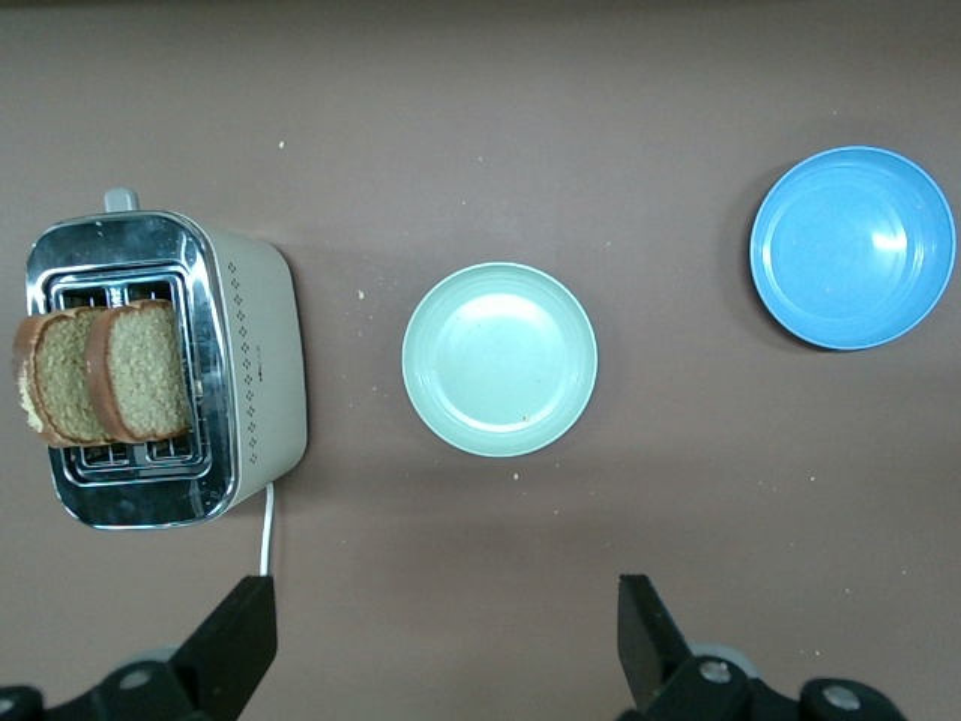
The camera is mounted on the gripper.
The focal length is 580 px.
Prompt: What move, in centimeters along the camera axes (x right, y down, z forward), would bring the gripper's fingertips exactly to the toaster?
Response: (-19.5, -12.7, 29.9)

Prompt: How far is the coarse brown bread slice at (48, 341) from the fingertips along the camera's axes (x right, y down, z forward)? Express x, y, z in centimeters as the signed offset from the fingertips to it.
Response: (-30.2, -8.0, 24.9)

